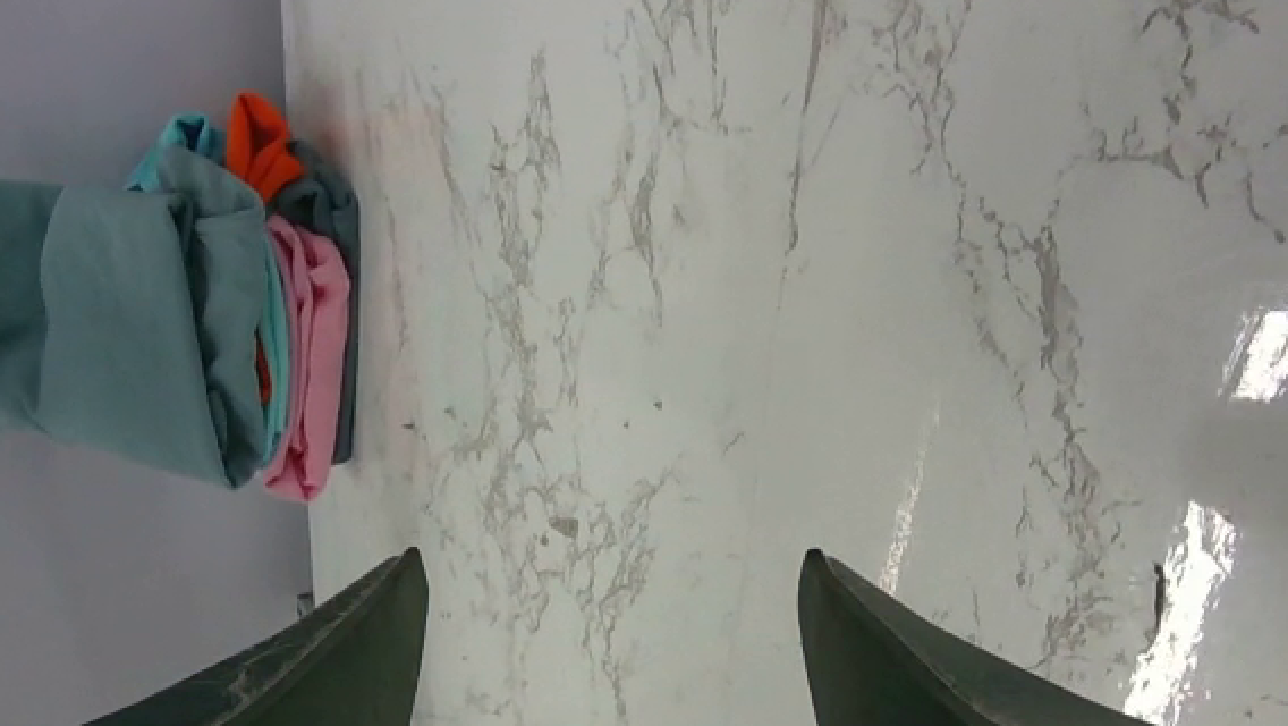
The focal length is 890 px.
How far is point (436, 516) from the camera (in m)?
0.510
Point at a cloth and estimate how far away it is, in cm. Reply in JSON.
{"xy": [316, 280], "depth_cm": 56.2}
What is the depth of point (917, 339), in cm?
20.6
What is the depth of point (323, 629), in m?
0.108
